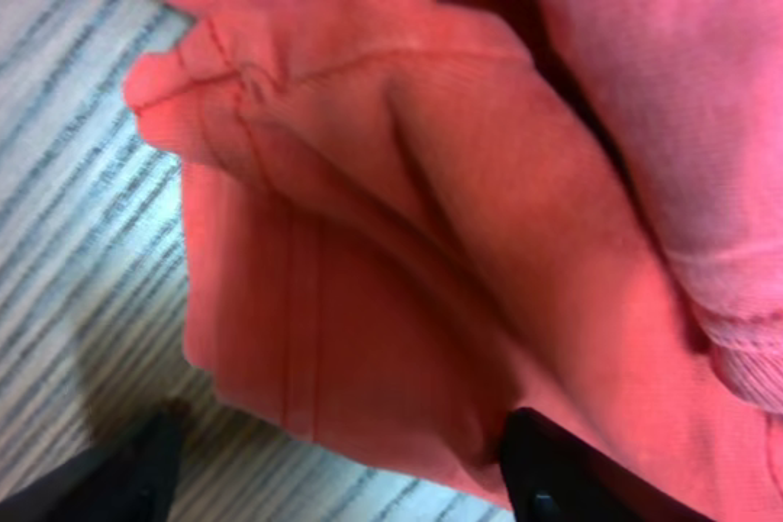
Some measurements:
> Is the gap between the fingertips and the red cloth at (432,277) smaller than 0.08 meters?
yes
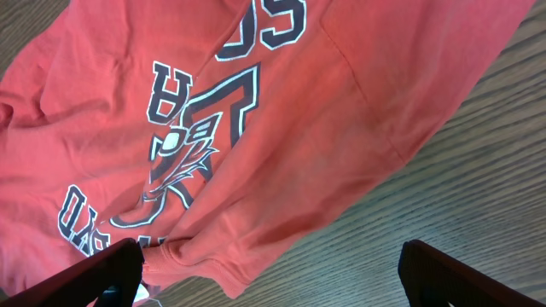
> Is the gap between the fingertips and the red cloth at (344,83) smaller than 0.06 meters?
no
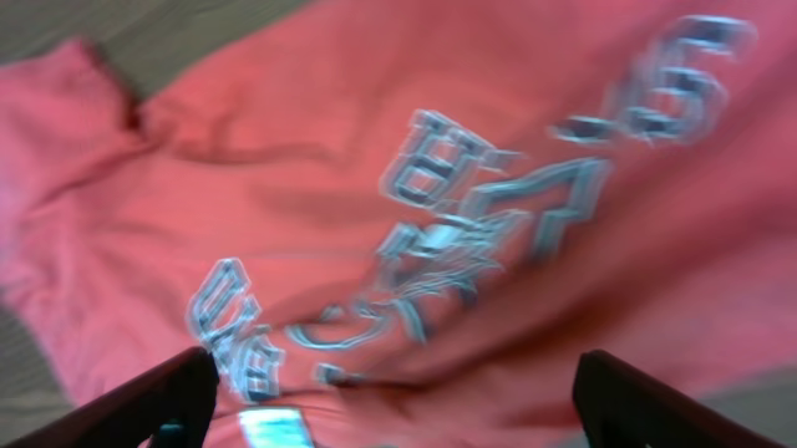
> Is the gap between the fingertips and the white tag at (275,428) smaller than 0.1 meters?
no
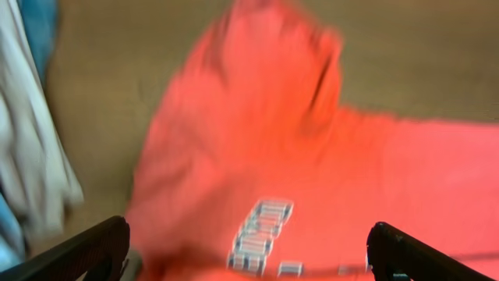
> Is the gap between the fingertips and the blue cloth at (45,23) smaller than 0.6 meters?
yes
